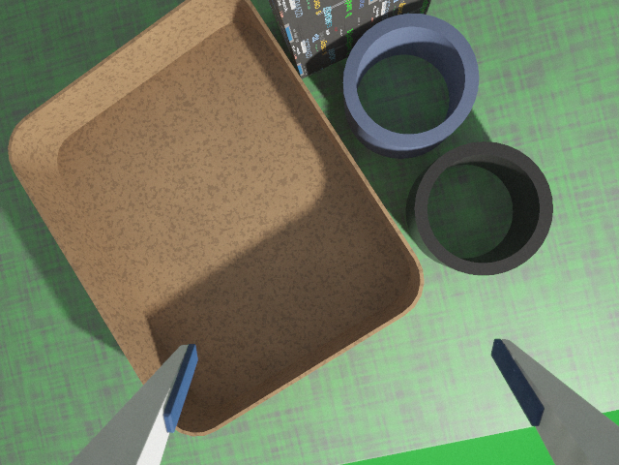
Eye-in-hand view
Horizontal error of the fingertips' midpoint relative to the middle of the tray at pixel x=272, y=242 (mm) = 114
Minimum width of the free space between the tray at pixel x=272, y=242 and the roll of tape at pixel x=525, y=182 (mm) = 10
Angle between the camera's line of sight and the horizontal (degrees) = 84
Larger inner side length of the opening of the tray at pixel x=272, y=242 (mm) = 272
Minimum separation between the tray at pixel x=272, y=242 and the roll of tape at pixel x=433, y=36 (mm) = 16
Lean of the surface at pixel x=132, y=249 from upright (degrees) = 90
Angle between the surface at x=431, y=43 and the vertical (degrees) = 0
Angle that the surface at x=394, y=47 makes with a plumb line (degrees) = 0
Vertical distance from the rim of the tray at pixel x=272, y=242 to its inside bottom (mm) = 50
